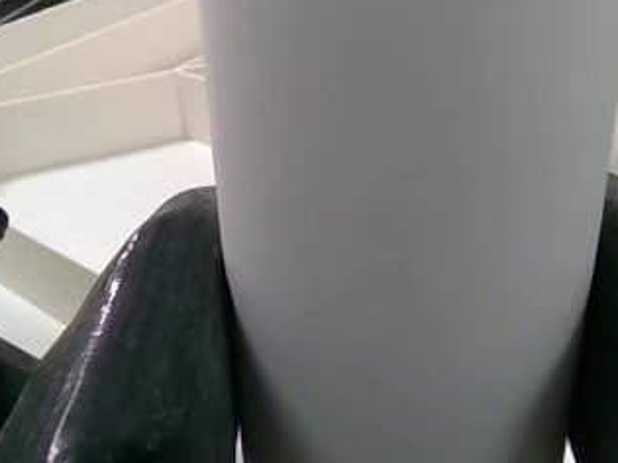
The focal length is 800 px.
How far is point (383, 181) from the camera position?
0.059 meters

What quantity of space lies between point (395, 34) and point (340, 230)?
16 mm

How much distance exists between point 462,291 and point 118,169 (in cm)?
27.2

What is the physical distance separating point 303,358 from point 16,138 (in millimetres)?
280

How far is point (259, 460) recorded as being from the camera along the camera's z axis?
78 millimetres

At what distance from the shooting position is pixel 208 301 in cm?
6.9

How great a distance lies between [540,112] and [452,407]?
26 mm

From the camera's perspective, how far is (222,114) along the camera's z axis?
0.211ft

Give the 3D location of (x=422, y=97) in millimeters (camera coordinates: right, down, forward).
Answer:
(8, -10, 56)

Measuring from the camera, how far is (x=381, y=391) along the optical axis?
2.64 inches

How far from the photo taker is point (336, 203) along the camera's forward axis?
61 mm

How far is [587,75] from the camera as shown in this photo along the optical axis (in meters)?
0.059

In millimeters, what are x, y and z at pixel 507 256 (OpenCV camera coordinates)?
(15, 2, 62)

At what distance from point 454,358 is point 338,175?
1.8 centimetres

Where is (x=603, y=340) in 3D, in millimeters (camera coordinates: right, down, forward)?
(25, 9, 68)

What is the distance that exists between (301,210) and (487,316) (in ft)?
0.056

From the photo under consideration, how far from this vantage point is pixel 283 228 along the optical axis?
0.208 feet

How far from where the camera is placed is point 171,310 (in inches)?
2.58
